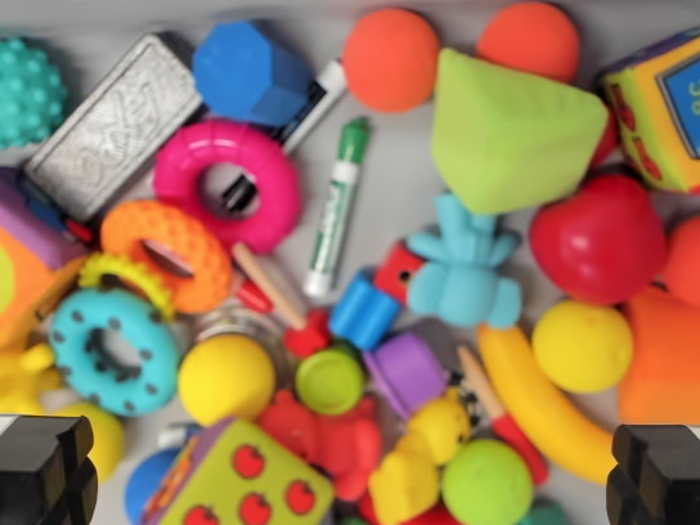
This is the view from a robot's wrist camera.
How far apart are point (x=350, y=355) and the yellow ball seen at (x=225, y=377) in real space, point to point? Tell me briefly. 8.5 cm or so.
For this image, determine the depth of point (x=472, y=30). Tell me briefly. Approximately 41.0 cm.
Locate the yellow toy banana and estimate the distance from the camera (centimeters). (x=538, y=405), 43.7 cm
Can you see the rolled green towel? No
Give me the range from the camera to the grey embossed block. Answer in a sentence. It's about 41.5 cm away.
